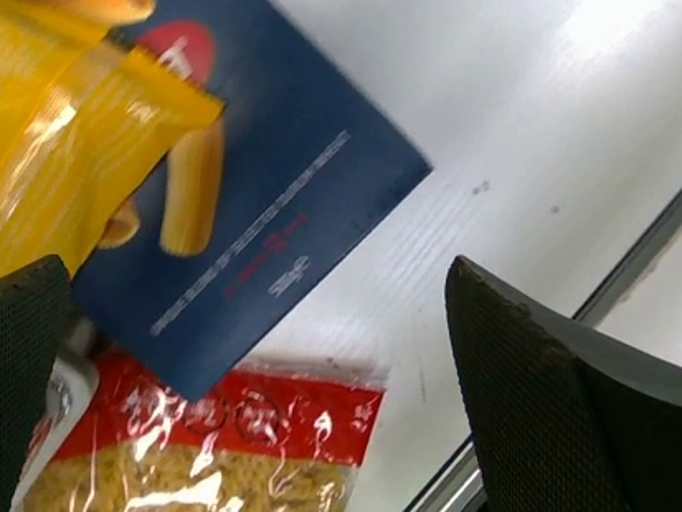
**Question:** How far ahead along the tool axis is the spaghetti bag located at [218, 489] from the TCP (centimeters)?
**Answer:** 0.7 cm

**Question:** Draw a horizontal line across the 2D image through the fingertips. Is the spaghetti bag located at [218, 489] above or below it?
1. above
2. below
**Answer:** 2.

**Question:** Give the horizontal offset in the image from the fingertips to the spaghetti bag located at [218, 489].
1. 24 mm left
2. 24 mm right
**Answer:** 1.

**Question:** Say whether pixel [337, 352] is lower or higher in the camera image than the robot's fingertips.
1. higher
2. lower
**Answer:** 2.

